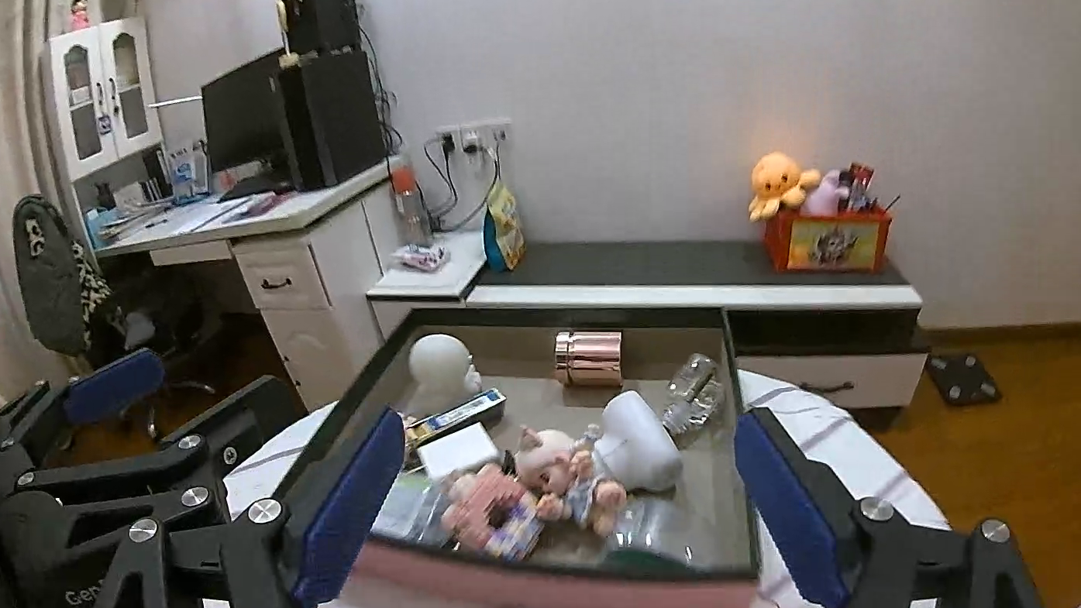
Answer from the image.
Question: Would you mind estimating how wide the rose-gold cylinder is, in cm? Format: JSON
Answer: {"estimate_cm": 5.0}

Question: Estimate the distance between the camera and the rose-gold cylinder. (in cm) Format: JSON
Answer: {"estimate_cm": 35.6}

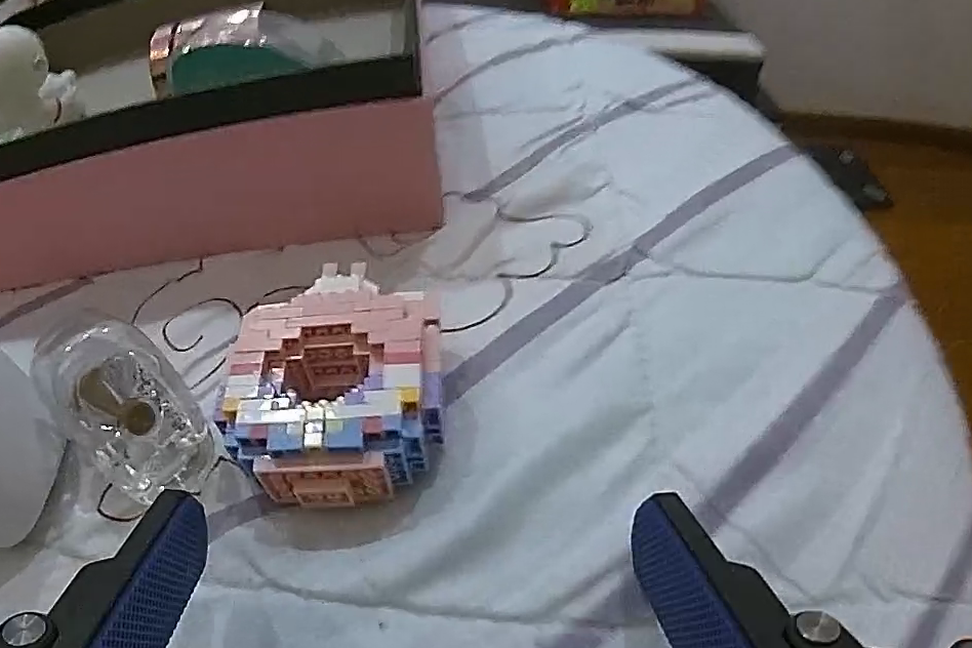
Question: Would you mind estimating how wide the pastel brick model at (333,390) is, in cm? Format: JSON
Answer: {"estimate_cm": 4.6}

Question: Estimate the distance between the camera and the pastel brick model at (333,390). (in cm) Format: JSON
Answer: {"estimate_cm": 13.3}

